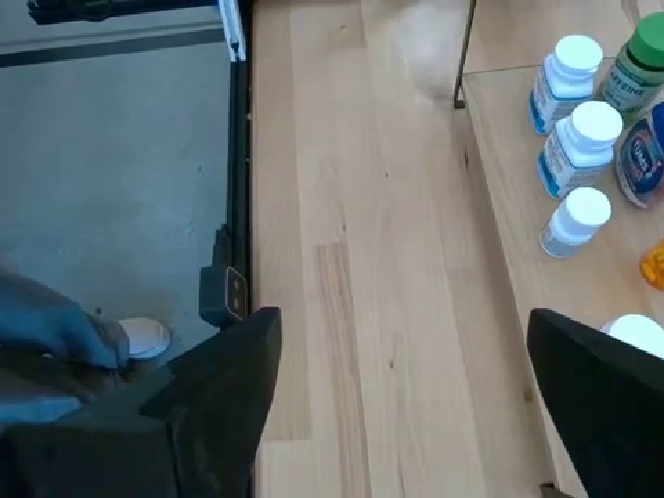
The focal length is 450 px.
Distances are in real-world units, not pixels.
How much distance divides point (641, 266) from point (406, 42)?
37.8cm

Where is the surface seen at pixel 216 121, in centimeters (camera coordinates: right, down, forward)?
(-40.3, -45.1, 161.0)

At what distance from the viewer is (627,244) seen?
1.243 ft

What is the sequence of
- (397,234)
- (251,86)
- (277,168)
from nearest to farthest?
(397,234), (277,168), (251,86)

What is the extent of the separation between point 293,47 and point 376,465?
491 mm

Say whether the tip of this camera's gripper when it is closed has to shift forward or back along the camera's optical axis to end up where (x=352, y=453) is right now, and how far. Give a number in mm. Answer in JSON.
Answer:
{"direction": "forward", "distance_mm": 278}

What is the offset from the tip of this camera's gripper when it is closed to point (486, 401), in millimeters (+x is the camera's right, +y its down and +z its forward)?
(118, 117, 278)

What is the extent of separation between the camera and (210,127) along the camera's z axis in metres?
1.603

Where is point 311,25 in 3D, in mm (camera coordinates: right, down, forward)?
(-25, -292, 586)

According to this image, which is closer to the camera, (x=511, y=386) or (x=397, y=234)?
(x=511, y=386)

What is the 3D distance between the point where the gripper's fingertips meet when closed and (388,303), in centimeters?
32.8

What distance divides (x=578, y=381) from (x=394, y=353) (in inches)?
13.24

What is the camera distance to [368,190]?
1.583 ft

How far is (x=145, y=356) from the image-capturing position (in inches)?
50.74

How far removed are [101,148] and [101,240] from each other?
0.360m

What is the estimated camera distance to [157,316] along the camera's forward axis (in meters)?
1.365

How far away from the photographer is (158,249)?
4.747 ft

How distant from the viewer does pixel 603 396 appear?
7.7cm

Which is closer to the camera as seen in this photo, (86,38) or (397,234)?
(397,234)

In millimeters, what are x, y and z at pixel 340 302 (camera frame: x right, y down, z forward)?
(10, 52, 439)

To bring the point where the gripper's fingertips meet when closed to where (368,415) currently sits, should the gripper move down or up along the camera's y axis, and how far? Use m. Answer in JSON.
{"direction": "down", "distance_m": 0.130}

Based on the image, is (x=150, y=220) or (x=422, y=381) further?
(x=150, y=220)

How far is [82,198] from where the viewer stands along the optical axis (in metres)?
1.557

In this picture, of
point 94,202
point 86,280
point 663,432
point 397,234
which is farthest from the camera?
point 94,202

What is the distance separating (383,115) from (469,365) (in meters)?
0.295

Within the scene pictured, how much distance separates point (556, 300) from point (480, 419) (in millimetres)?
123

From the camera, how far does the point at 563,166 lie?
0.365 metres
